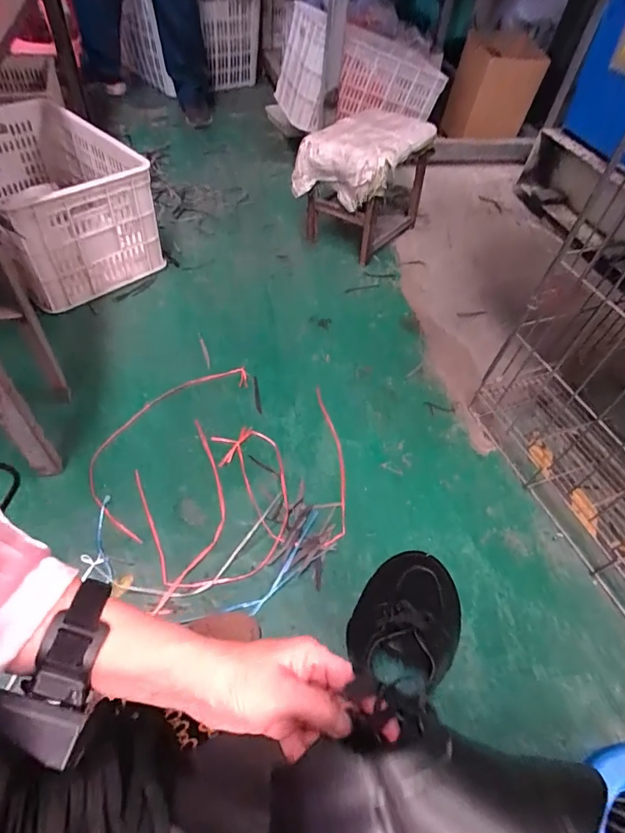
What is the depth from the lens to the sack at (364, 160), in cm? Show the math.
Opposite edges: (299, 146), (431, 145)
True size across the view ≈ 36.8 cm
Size in pixels = √((431 - 299)² + (146 - 145)²) = 132 px
Focal length ≈ 460 px
Depth = focal length · true size / size in pixels = 460 · 36.8 / 132 = 128.2 cm
